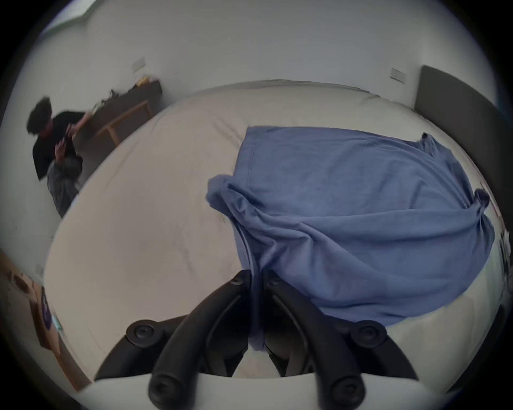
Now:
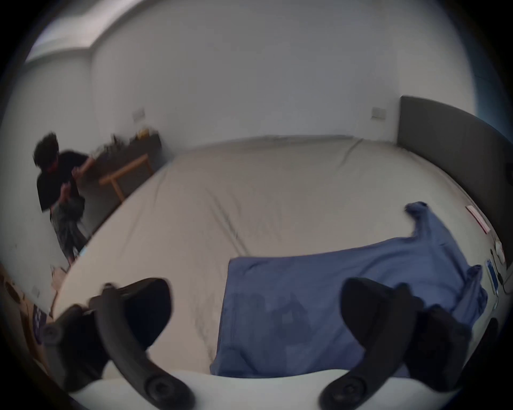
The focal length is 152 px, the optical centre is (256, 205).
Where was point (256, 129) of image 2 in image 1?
[266, 72]
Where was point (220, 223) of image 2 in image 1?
[224, 133]
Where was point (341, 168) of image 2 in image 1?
[359, 106]
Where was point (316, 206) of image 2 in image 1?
[337, 124]
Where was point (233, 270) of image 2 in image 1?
[238, 170]
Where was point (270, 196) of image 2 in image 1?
[284, 113]
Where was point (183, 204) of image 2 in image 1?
[182, 126]
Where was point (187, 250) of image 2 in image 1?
[182, 159]
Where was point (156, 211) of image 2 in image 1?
[153, 137]
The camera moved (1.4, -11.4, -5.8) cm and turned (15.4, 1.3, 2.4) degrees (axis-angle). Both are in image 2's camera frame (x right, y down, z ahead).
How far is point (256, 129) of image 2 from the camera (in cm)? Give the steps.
Same point in image 1: (266, 72)
Lens distortion: too large to triangulate
Depth by eye ≈ 110.2 cm
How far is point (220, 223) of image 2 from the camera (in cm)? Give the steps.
Same point in image 1: (224, 133)
Lens distortion: too large to triangulate
Depth by eye ≈ 38.0 cm
